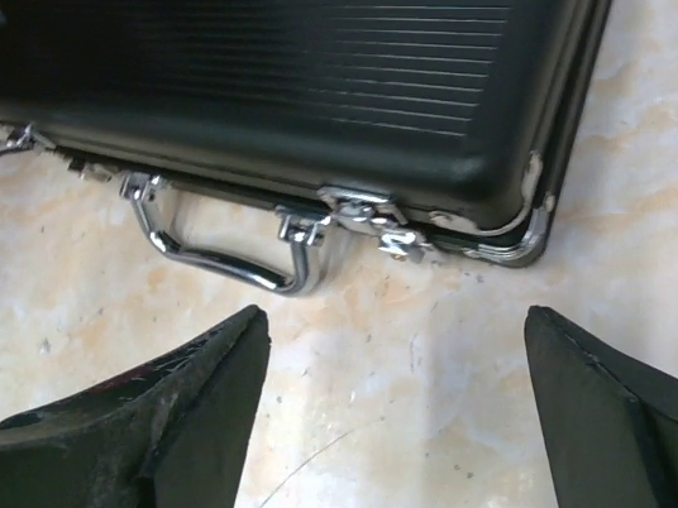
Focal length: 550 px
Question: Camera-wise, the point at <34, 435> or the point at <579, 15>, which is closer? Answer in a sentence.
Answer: I'd say the point at <34, 435>.

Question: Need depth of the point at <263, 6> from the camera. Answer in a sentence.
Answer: Its depth is about 0.214m.

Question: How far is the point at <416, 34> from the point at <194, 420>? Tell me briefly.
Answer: About 0.131m, straight-line.

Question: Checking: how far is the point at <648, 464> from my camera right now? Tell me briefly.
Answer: About 0.072m.

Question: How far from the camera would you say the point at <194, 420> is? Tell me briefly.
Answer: Maybe 0.103m.

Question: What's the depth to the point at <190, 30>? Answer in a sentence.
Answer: That's 0.228m.

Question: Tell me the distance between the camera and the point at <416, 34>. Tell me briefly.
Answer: About 0.171m from the camera.

